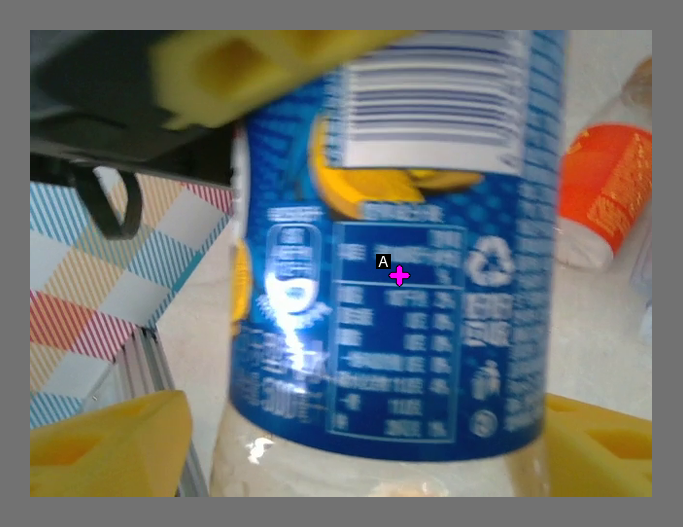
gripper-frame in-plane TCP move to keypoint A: right 0.7 centimetres, up 4.9 centimetres
